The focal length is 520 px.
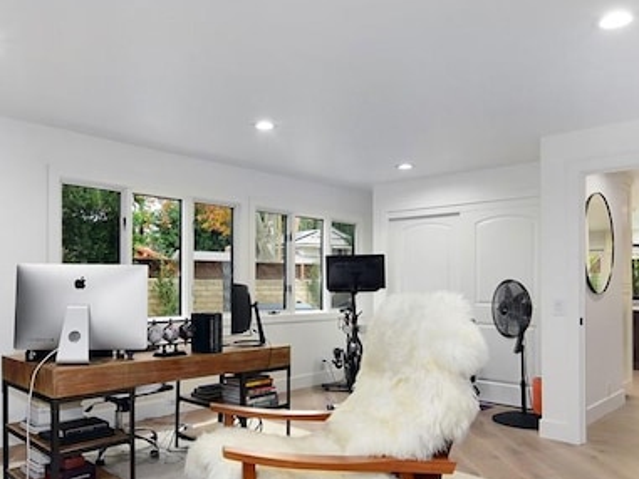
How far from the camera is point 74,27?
2.41 metres

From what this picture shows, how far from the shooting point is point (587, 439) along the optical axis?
4.21m

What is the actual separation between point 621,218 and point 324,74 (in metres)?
4.09

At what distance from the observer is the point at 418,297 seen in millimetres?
2461

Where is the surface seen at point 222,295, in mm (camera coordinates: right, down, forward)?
(-995, 574, 5153)

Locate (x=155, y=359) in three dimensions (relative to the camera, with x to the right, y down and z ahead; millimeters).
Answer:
(-889, 647, 2682)

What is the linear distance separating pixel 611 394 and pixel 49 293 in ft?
16.8

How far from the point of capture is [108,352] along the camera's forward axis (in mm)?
2822

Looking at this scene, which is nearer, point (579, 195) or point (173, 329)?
point (173, 329)

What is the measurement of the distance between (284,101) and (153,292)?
2.18m

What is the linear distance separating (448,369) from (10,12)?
2.41m

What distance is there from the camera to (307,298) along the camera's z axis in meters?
6.29

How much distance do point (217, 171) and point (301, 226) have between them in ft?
4.68

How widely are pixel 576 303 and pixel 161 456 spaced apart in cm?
328

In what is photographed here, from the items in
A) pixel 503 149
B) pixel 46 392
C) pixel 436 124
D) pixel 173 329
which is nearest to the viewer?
pixel 46 392

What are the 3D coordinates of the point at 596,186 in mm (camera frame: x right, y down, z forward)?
(2540, -466, 5173)

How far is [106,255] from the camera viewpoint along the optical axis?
4257 mm

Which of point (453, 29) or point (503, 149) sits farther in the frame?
point (503, 149)

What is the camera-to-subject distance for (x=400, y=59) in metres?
2.89

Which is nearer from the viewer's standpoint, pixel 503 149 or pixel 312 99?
pixel 312 99

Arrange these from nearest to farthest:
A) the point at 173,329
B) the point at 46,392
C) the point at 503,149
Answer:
the point at 46,392
the point at 173,329
the point at 503,149

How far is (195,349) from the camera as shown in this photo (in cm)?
299

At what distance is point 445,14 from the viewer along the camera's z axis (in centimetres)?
244
